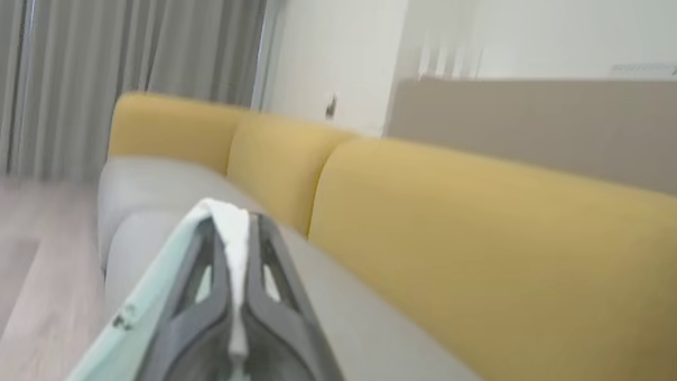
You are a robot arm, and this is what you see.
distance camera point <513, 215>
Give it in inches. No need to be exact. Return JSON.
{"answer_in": 40}
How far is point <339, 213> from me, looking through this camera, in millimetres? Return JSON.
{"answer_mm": 1598}
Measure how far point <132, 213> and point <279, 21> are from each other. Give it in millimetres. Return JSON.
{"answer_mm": 2167}
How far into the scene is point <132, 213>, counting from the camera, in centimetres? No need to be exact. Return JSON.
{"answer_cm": 159}
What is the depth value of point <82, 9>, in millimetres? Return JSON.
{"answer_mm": 3262}
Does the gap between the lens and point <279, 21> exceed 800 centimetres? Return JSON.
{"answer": false}
